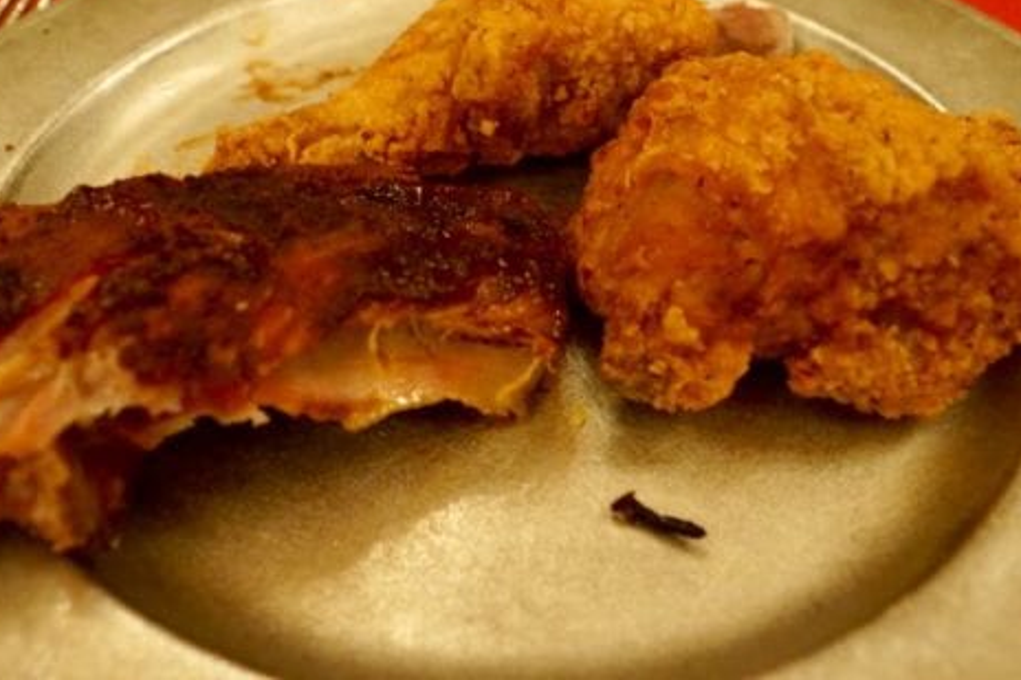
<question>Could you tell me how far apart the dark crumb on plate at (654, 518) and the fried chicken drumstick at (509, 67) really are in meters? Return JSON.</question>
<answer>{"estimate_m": 0.096}</answer>
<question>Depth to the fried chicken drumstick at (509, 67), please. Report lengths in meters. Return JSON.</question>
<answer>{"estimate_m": 0.347}</answer>
